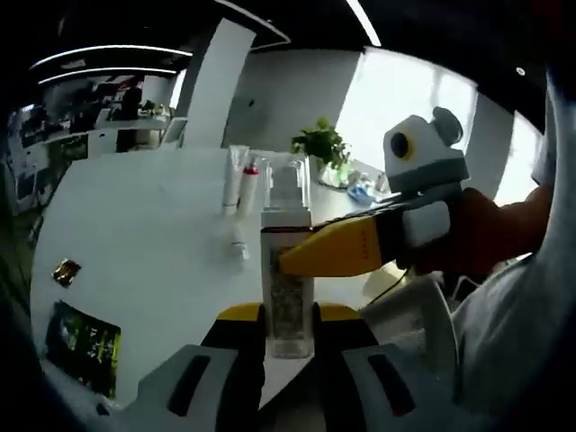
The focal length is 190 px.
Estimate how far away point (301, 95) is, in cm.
255.0
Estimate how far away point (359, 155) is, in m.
2.326
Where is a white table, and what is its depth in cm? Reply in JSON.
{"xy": [144, 225], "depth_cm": 34.0}
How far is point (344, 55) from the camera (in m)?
2.040
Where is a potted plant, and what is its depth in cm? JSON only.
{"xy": [319, 144], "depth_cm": 108.3}
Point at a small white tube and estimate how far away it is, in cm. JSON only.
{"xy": [231, 189], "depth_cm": 44.5}
